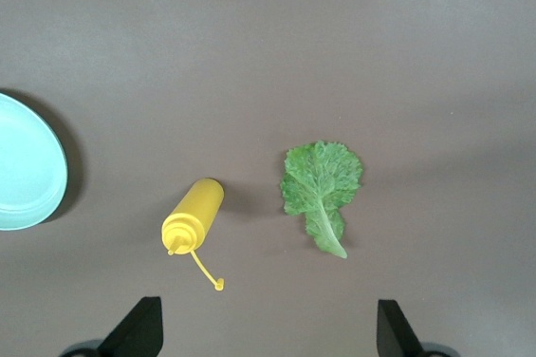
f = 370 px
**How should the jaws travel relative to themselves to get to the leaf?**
right by 5 centimetres, up by 2 centimetres, forward by 35 centimetres

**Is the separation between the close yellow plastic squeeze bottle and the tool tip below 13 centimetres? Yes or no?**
no

